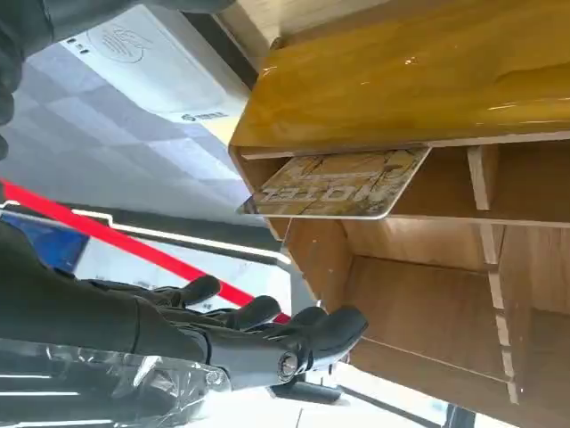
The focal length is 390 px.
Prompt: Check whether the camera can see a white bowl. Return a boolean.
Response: False

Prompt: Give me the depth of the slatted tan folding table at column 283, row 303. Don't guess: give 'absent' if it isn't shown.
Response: absent

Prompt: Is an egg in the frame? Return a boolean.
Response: False

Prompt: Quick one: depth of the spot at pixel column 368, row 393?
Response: 3305mm.

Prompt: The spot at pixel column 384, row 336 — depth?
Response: 229mm.

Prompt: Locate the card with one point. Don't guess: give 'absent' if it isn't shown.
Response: column 337, row 185

